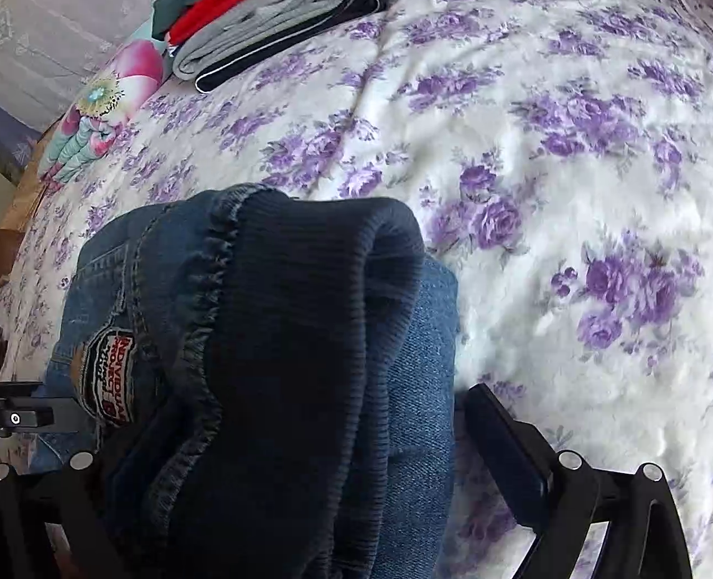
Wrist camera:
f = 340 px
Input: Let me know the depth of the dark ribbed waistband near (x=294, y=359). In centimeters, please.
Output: 7.0 cm
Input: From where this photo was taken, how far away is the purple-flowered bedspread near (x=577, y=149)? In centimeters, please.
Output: 12.5 cm
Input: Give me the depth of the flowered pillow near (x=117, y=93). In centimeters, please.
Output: 37.6 cm
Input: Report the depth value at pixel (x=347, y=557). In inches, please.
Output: 2.5 in
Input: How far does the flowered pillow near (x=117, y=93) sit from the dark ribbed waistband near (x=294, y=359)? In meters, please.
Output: 0.578 m
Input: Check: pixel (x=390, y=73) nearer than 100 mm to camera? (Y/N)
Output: N
